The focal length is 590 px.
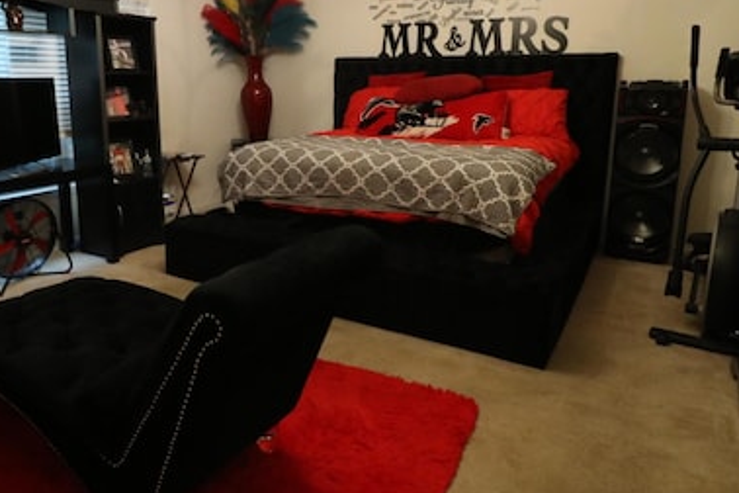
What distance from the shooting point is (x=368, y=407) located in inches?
90.3

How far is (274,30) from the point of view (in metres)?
5.23

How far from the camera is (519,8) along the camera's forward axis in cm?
452

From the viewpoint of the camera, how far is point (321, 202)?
3265 mm

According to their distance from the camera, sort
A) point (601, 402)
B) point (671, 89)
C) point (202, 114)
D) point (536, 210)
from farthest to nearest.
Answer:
1. point (202, 114)
2. point (671, 89)
3. point (536, 210)
4. point (601, 402)

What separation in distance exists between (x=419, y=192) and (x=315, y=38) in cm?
291

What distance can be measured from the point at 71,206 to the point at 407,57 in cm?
292

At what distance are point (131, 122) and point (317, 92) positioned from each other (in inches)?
74.5

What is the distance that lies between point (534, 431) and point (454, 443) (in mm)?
315

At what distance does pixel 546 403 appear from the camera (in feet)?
7.87

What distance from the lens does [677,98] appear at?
3.84 meters

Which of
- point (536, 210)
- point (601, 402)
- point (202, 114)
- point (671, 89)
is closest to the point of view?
point (601, 402)

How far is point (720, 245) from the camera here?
2749 mm

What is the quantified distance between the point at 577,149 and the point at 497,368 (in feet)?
7.60

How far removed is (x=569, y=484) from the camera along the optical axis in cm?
198

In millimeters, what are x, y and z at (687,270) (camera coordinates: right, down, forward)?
(1905, 127, 3838)

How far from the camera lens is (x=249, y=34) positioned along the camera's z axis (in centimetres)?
509

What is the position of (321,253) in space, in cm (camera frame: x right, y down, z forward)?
(-13, 1, 149)

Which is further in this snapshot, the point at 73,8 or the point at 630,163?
the point at 630,163

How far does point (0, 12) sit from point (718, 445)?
167 inches

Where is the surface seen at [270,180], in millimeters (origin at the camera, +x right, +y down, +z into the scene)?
(-587, -390, 3367)

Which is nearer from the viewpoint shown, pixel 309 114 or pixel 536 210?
pixel 536 210

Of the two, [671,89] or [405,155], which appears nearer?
[405,155]
